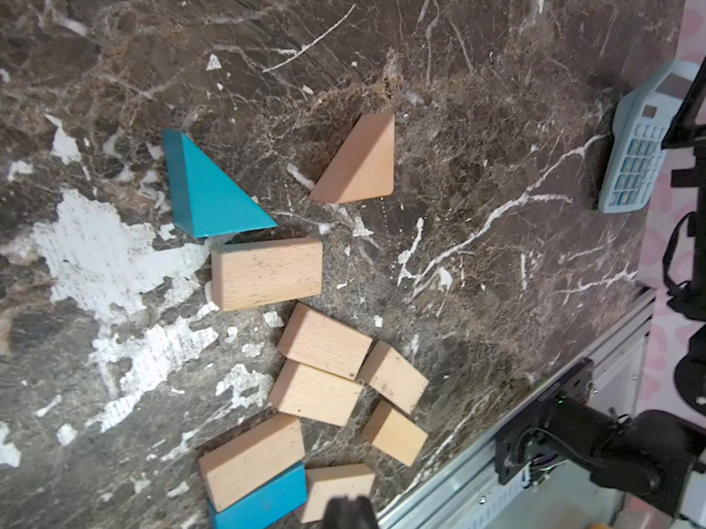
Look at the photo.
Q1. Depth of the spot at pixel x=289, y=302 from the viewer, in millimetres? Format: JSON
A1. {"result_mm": 251}

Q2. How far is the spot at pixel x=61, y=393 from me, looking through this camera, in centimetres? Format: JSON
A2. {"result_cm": 18.7}

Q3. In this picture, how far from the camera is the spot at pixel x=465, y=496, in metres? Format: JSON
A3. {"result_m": 0.437}

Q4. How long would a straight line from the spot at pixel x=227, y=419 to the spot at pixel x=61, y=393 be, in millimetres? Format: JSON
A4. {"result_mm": 86}

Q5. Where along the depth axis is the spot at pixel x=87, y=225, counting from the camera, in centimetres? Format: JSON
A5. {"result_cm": 18.0}

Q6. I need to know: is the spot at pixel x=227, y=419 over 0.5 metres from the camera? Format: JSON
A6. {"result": false}

